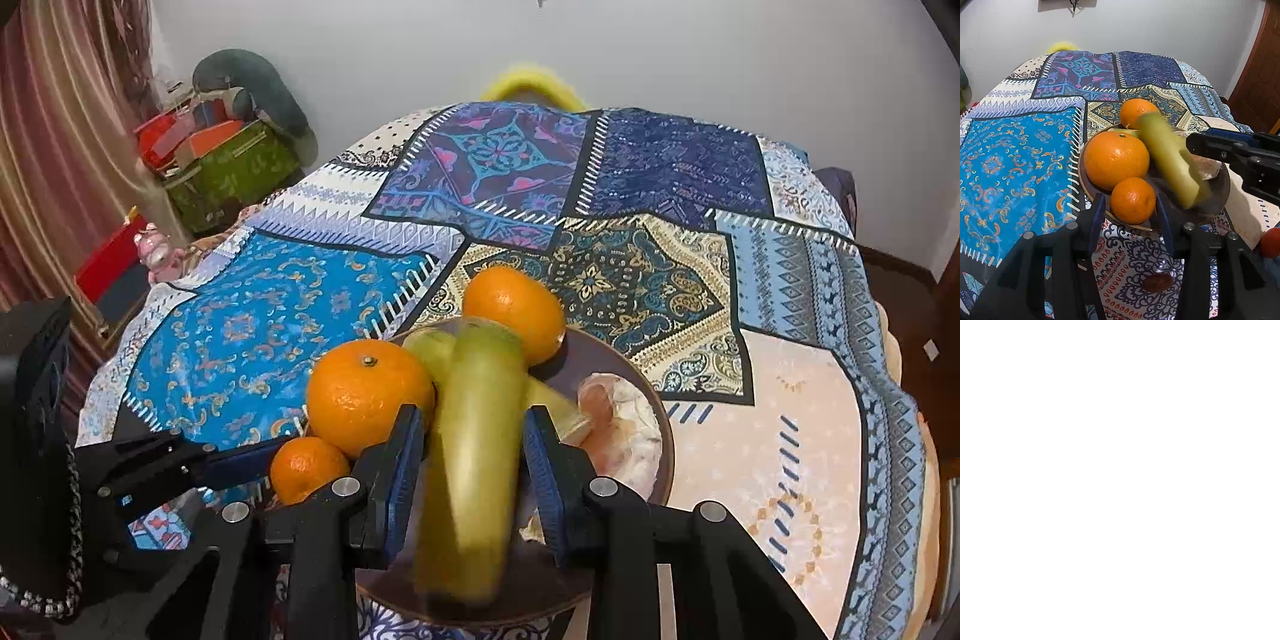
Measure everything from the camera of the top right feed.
Input: Estimate the real-world distance between the blurred yellow-green stalk at (1168, 160) and the small orange at (1133, 200).
Output: Straight line: 6cm.
Input: How far from the camera would you say the brown plate at (1216, 206) is?
Output: The depth is 13cm.
Input: In terms of depth, which comes first from the camera: the blurred yellow-green stalk at (1168, 160) or the spot at (1038, 139)?
Output: The blurred yellow-green stalk at (1168, 160) sits closer.
Input: How far into the scene is the small orange at (1133, 200), counting from the camera?
Output: The small orange at (1133, 200) sits about 10cm away.
